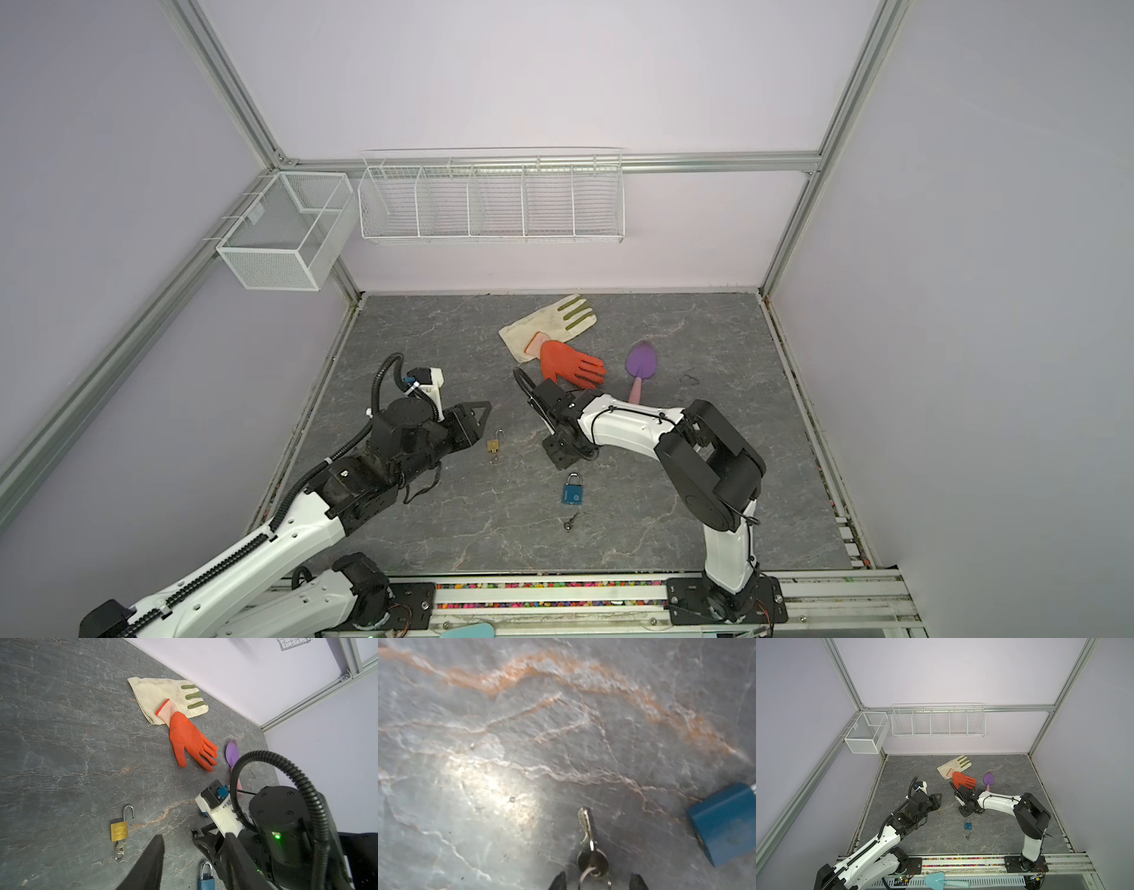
Prompt: am i left of the blue padlock located at 729,822
Response: Yes

Prompt: Compute the depth of the small silver key located at 591,841 in camera coordinates. (in inches) Digits only.
Response: 3.8

Prompt: Would you say the end effector should go up or down, in its camera view, to point directly at the blue padlock located at 729,822?
Response: up

Prompt: Across and up/down, how far is the small silver key located at 591,841 from where the TCP is pointing? (in inches) Digits only. Count right and down as positive.
Response: (-0.1, -0.6)

Prompt: How far back from the lens is the blue padlock located at 729,822? (in inches) Digits only.
Response: 3.3

